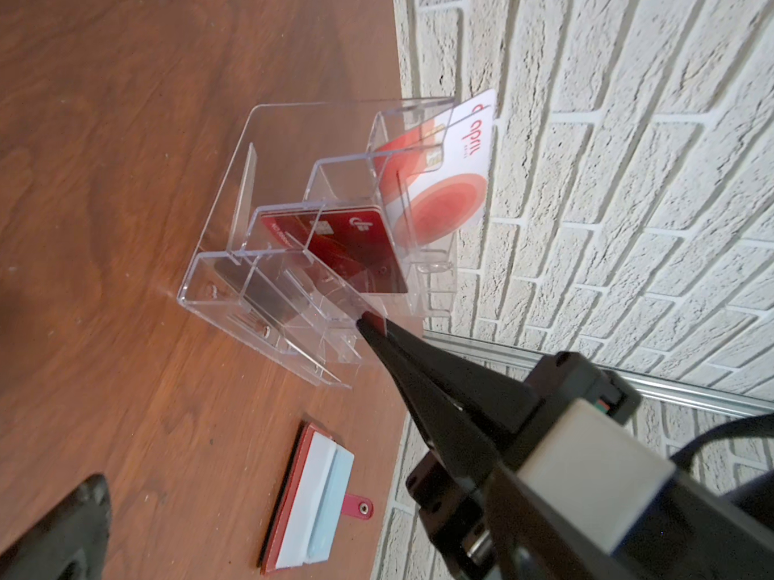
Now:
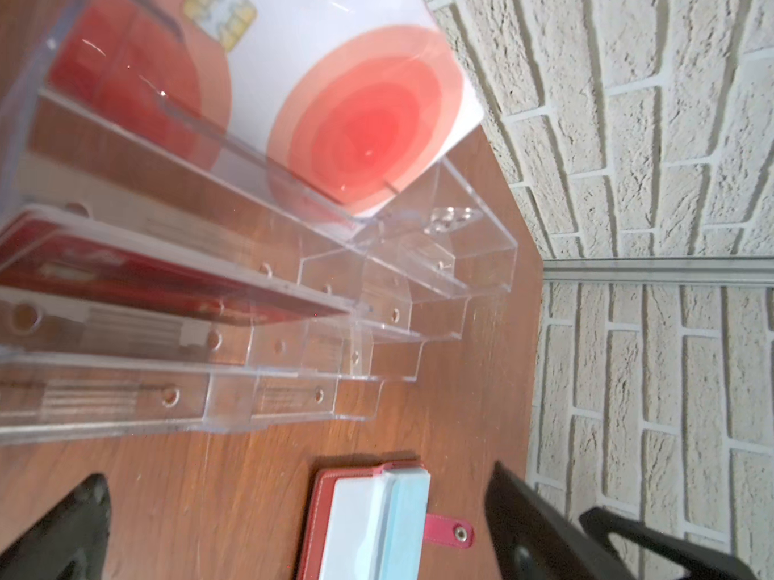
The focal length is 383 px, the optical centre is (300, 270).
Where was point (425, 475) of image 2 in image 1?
[350, 456]
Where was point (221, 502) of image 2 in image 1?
[265, 416]
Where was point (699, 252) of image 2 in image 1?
[522, 343]
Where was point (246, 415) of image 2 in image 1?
[288, 358]
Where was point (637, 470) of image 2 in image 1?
hidden
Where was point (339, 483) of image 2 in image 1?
[315, 435]
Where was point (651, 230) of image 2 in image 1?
[498, 320]
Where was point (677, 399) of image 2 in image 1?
hidden
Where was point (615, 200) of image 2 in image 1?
[481, 292]
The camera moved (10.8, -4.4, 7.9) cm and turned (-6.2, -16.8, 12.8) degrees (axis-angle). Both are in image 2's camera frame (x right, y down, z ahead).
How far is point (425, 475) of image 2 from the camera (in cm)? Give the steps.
In image 1: (350, 456)
Lens distortion: small, but non-square pixels can throw off triangulation
Depth: about 31.1 cm
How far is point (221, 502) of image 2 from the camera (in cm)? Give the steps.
In image 1: (265, 416)
Lens distortion: small, but non-square pixels can throw off triangulation
Depth: about 18.1 cm
